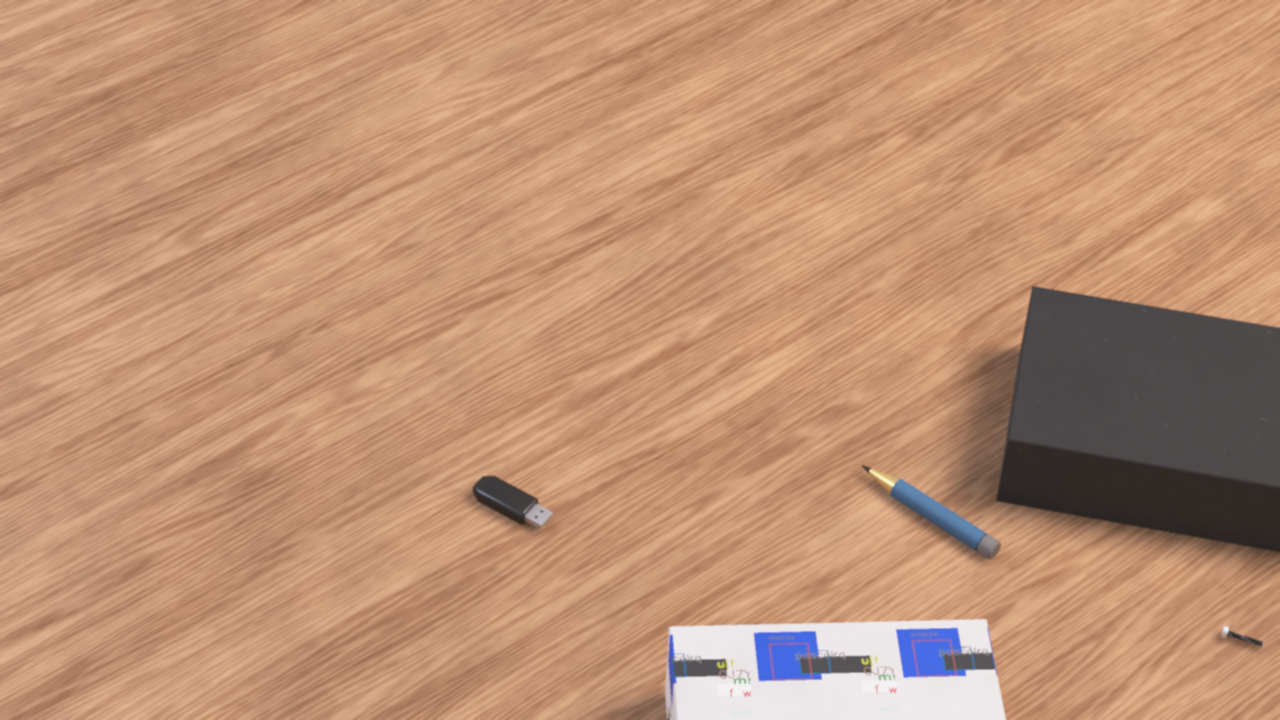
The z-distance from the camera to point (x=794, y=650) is 1.32 m.
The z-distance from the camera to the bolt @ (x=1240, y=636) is 1.40 m.
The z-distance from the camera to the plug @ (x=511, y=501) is 1.45 m.
